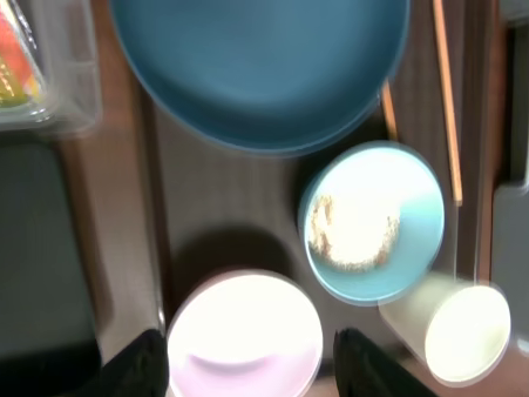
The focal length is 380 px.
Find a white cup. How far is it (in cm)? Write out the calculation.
Pixel: (449, 317)
Endpoints: (417, 355), (492, 288)
Size in the image = sqrt((492 - 417)^2 + (355 - 288)^2) = 101 px
True size ≈ 7.4 cm
Depth = focal length * true size / size in the image = 380 * 7.4 / 101 = 27.8 cm
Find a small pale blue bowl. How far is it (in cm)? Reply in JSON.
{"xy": [381, 162], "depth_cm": 30.5}
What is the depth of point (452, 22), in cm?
32.6
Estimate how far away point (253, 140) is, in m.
0.265
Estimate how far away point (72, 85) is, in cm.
26.0
